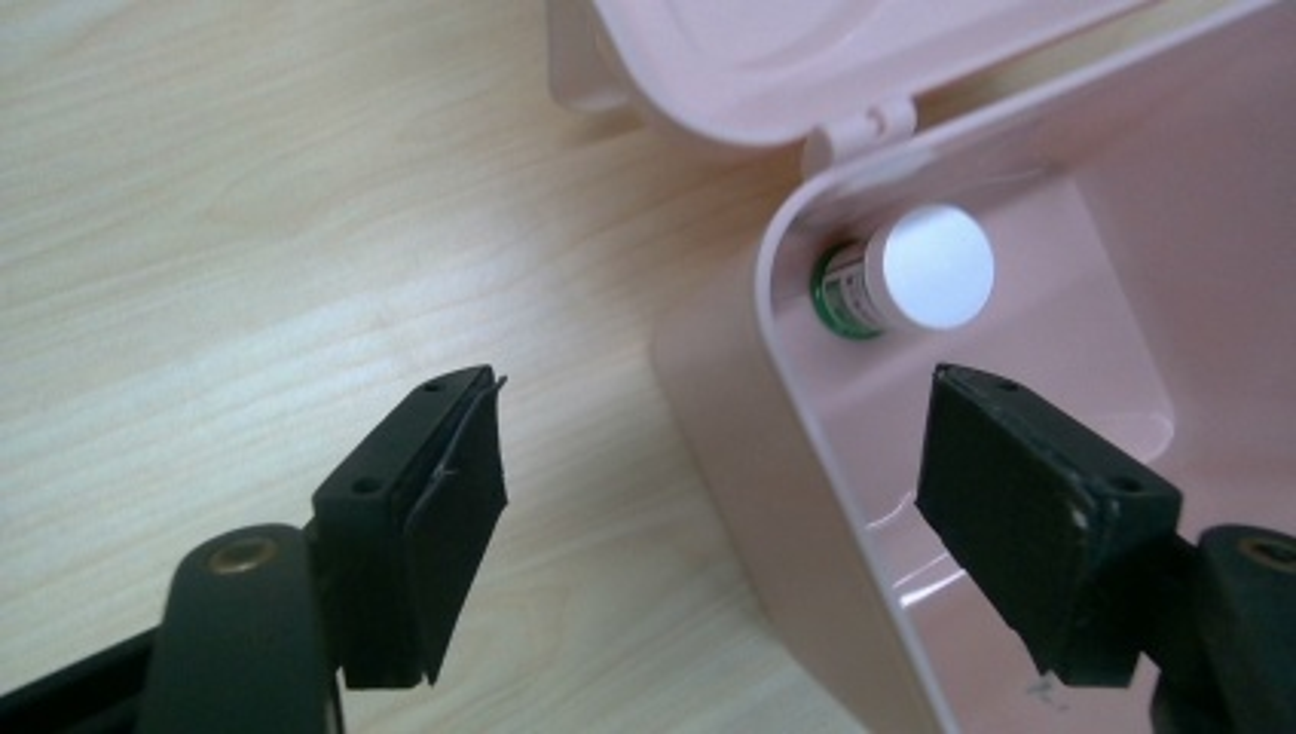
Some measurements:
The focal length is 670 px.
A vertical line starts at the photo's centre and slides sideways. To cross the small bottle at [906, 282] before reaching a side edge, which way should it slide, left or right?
Right
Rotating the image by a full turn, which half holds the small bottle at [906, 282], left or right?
Right
